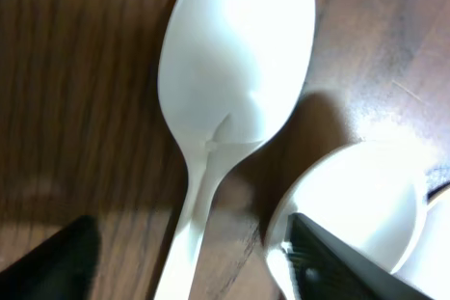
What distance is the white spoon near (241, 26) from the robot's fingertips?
0.063 metres, roughly.
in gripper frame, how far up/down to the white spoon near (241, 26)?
Go 0.061 metres up.
